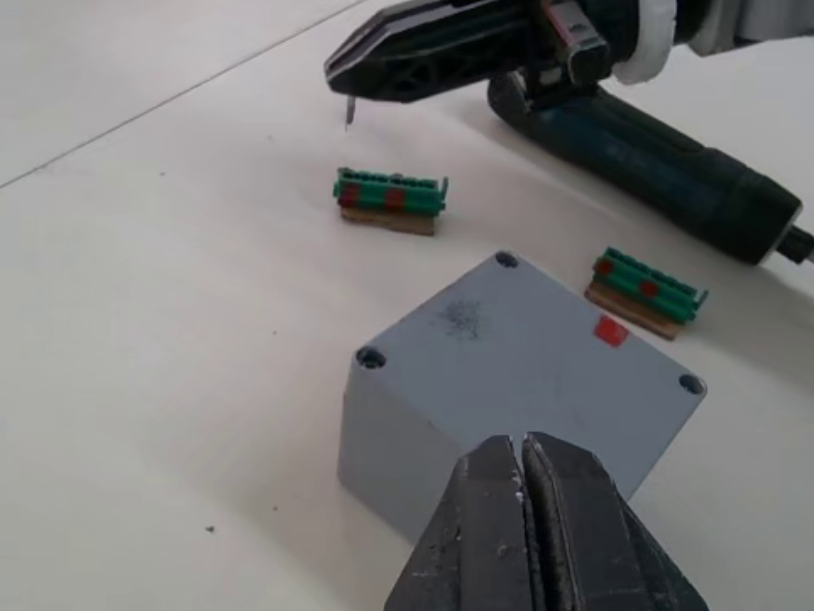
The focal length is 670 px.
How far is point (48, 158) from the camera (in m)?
0.282
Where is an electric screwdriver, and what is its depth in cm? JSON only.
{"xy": [659, 170], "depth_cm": 33.1}
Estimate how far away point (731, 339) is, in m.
0.303
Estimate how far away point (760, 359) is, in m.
0.298
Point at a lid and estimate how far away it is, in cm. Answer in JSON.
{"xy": [527, 346], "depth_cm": 19.0}
